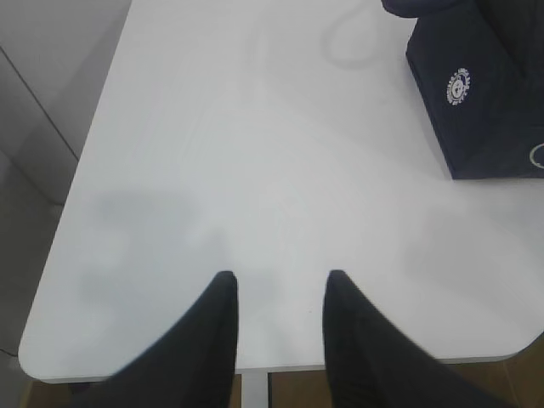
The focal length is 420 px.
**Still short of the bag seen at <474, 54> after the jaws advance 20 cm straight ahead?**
yes

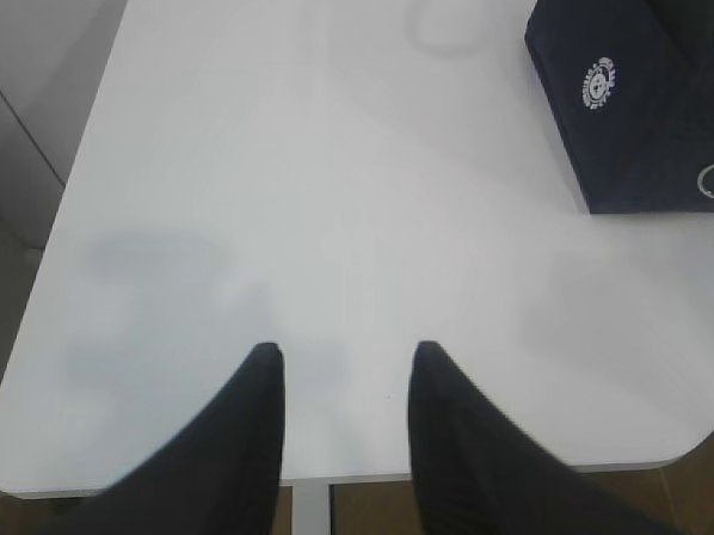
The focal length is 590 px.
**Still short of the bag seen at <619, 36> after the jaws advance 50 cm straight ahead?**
no

